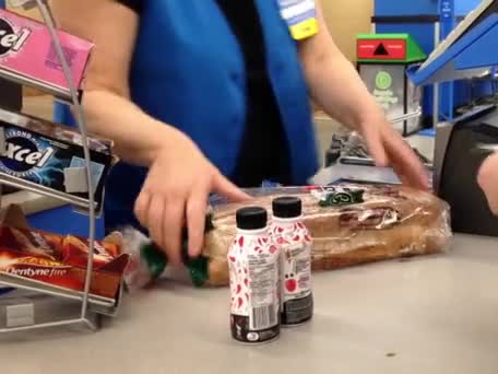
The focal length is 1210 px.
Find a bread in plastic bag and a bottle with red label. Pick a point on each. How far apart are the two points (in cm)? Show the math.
Bread in plastic bag: pixel (328, 224), depth ≈ 141.0 cm
Bottle with red label: pixel (253, 279), depth ≈ 118.1 cm
Offset across the image ≈ 8.5 cm
Depth offset = 141.0 - 118.1 = 22.9 cm
Total distance = √(offset across the image² + depth offset²) = √(8.5² + 22.9²) = 24.4 cm
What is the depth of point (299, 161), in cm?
171.5
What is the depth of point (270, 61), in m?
1.645
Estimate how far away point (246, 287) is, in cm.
118.3
